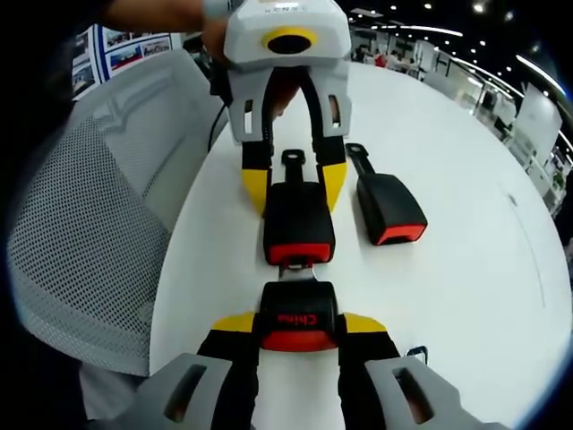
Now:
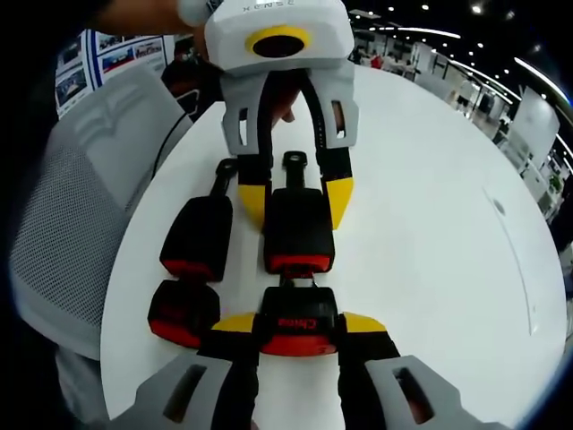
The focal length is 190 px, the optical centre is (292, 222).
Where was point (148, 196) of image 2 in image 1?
[201, 181]
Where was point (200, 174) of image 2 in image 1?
hidden
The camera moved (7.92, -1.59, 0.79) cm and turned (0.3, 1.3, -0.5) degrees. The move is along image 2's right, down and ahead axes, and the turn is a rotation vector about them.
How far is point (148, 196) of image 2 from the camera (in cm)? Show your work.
In image 1: (201, 181)
Lens distortion: too large to triangulate
Depth ≈ 20.2 cm
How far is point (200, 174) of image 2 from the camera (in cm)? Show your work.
In image 1: hidden, so can't triangulate
Depth ≈ 22.2 cm
